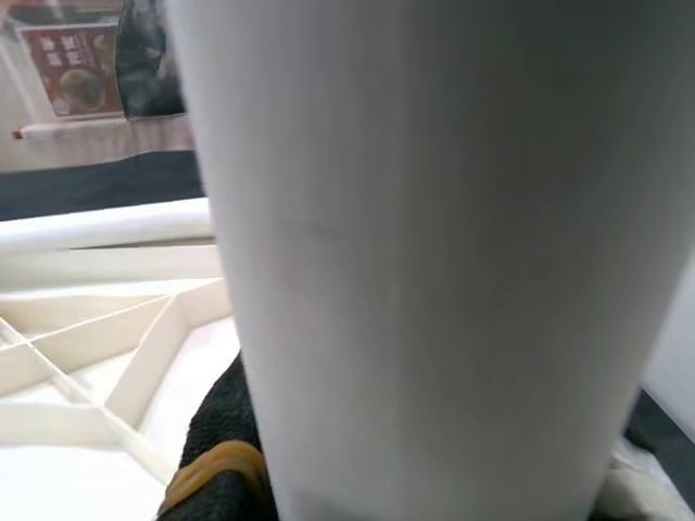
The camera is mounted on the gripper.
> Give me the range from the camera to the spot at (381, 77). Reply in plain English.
Maybe 4.2 cm.
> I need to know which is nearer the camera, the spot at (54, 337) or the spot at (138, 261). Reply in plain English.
Going with the spot at (54, 337).
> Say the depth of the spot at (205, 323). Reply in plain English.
About 30.2 cm from the camera.
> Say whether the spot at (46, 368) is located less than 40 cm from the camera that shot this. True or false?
true
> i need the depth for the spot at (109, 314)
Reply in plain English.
I'd say 30.0 cm.
